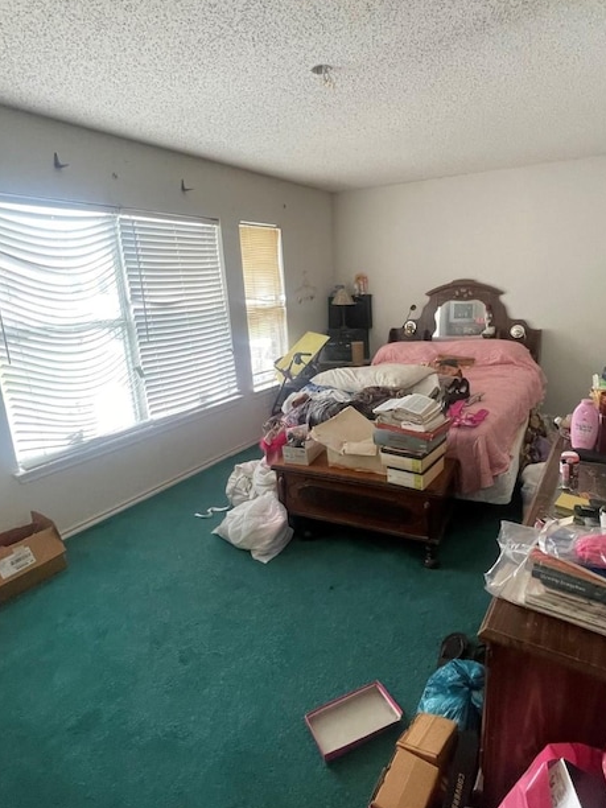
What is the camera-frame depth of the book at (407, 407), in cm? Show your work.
Edges: (374, 410), (441, 413)
Actual size across the view ≈ 32.8 cm
Size in pixels = sqrt((441 - 374)^2 + (413 - 410)^2) = 67 px
Focal length ≈ 460 px
Distance from the camera = focal length * actual size / size in pixels = 460 * 32.8 / 67 = 225.2 cm
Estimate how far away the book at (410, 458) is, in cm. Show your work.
Edges: (381, 463), (446, 450)
Actual size across the view ≈ 31.2 cm
Size in pixels = sqrt((446 - 381)^2 + (463 - 450)^2) = 66 px
Distance from the camera = focal length * actual size / size in pixels = 460 * 31.2 / 66 = 217.5 cm
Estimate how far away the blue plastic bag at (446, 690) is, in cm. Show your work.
Edges: (460, 659), (460, 729)
Actual size across the view ≈ 21.3 cm
Size in pixels = 729 - 659 = 70 px
Distance from the camera = focal length * actual size / size in pixels = 460 * 21.3 / 70 = 140.0 cm
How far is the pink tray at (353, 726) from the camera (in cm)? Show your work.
Edges: (314, 741), (391, 696)
Actual size across the view ≈ 29.9 cm
Size in pixels = sqrt((391 - 314)^2 + (741 - 696)^2) = 89 px
Distance from the camera = focal length * actual size / size in pixels = 460 * 29.9 / 89 = 154.5 cm
